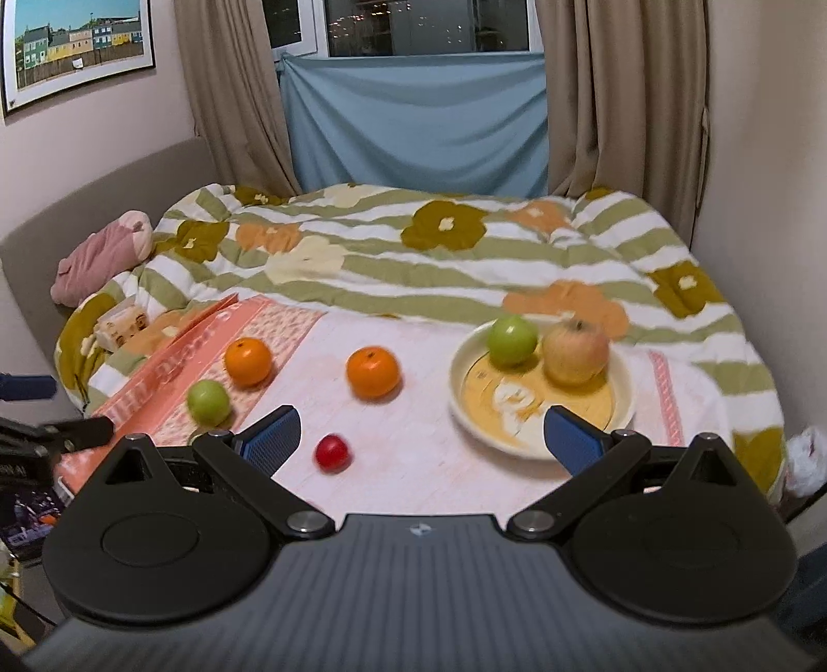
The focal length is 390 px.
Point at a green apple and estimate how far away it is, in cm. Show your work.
Pixel: (512, 337)
Edge pixels: (487, 341), (537, 341)
Size in the image = 537 - 487 = 50 px
Actual size ≈ 5.5 cm
Distance = focal length * actual size / size in the image = 390 * 5.5 / 50 = 42.9 cm
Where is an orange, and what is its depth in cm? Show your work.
Pixel: (371, 367)
Edge pixels: (349, 382), (397, 361)
Size in the image = sqrt((397 - 349)^2 + (382 - 361)^2) = 52 px
Actual size ≈ 5.6 cm
Distance = focal length * actual size / size in the image = 390 * 5.6 / 52 = 42.0 cm
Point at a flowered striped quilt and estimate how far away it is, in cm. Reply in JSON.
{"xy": [601, 257], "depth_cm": 88.9}
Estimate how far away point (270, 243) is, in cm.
113.6
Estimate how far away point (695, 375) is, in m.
0.373
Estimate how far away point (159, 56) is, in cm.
110.7
